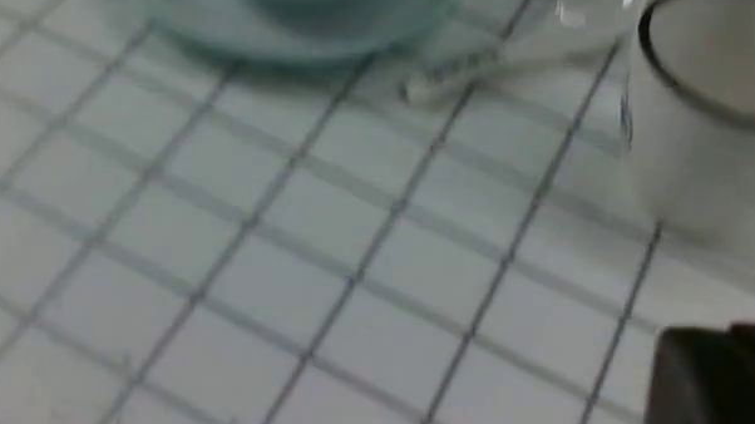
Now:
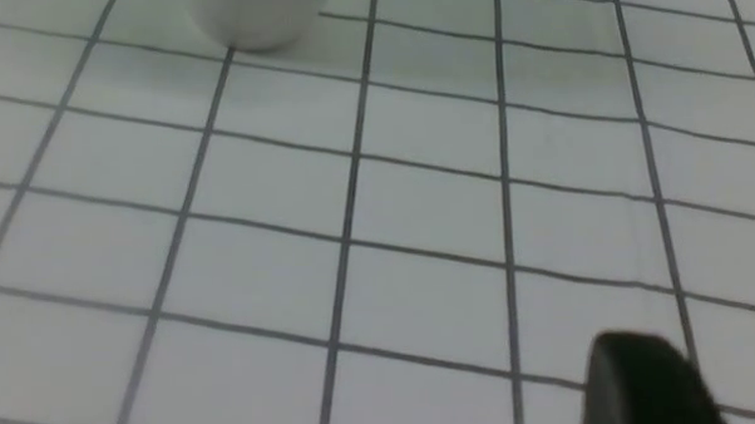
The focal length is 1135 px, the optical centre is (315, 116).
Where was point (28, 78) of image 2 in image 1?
[484, 223]
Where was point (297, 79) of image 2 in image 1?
[713, 279]
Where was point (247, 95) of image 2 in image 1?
[665, 289]
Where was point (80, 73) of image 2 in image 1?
[526, 228]
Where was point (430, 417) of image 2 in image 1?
out of view
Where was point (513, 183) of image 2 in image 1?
out of view
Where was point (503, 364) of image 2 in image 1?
out of view
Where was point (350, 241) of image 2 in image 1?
out of view
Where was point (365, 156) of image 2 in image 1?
out of view
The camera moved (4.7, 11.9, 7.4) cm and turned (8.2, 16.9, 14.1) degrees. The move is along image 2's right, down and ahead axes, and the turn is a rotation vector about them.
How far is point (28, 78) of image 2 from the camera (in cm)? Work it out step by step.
In image 1: (484, 223)
Lens distortion: small
Corrected for the turn = (484, 223) rotated by (-8.2, -16.9, -14.1) degrees = (192, 385)
Shift in y = 385 - 78 = 307 px
Pixels from centre = 385 - 116 = 269 px
Depth = (focal length * move down - pixels from centre * move ahead) / shift = (1135 * 11.9 - 269 * 7.4) / 307 = (13506.5 - 1990.6) / 307 = 11515.9 / 307 = 37.5 cm
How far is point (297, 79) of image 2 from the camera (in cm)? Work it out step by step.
In image 1: (713, 279)
Lens distortion: small
Corrected for the turn = (713, 279) rotated by (-8.2, -16.9, -14.1) degrees = (417, 374)
Shift in y = 374 - 79 = 295 px
Pixels from centre = 374 - 116 = 258 px
Depth = (focal length * move down - pixels from centre * move ahead) / shift = (1135 * 11.9 - 258 * 7.4) / 295 = (13506.5 - 1909.2) / 295 = 11597.3 / 295 = 39.3 cm
